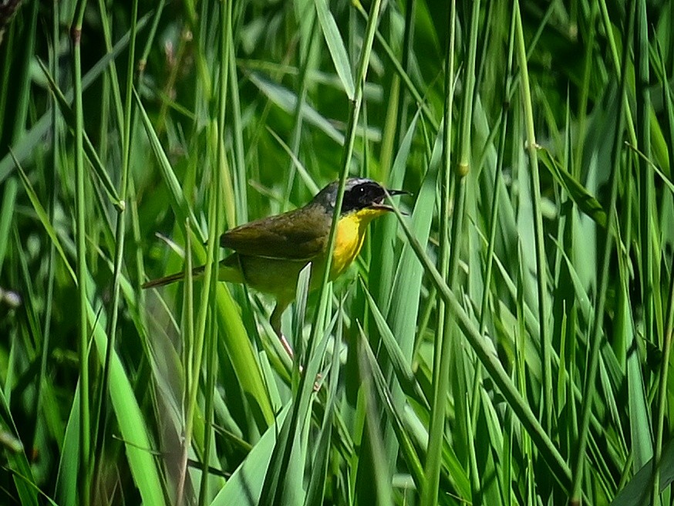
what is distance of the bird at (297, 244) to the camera About 0.629 m.
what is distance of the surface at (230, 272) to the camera About 0.642 m.
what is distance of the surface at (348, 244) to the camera About 0.613 m.
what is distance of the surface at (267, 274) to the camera About 0.636 m.
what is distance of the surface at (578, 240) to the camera About 0.536 m.
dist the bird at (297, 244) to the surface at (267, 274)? Close to 0.020 m.
